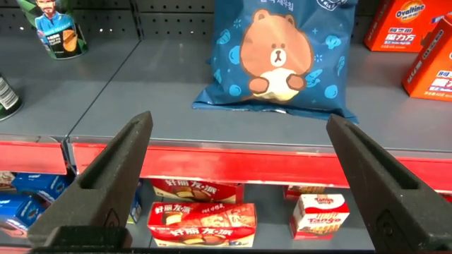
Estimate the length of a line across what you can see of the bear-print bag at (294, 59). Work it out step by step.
Physical size ~ 17.1 cm
Edges: (210, 58), (346, 60)
Size in the image = sqrt((346 - 210)**2 + (60 - 58)**2) = 136 px
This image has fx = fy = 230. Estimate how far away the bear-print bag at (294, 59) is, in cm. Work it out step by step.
Depth = focal length * physical size / size in the image = 230 * 17.1 / 136 = 28.9 cm
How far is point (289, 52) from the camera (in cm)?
27.8
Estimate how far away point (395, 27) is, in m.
0.43
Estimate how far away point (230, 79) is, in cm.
29.3
